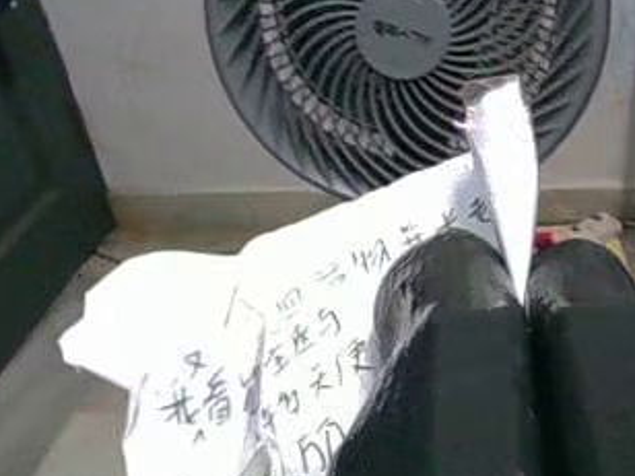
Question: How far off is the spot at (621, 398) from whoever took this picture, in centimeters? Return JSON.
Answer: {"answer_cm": 6.4}

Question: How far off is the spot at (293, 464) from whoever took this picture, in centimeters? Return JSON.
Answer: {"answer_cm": 11.2}

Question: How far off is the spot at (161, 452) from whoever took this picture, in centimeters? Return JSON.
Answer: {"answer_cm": 11.5}

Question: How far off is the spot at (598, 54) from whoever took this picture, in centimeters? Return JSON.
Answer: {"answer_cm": 52.9}

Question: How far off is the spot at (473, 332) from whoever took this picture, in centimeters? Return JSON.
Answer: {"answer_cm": 7.0}

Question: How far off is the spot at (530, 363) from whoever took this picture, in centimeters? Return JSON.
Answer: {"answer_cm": 7.1}

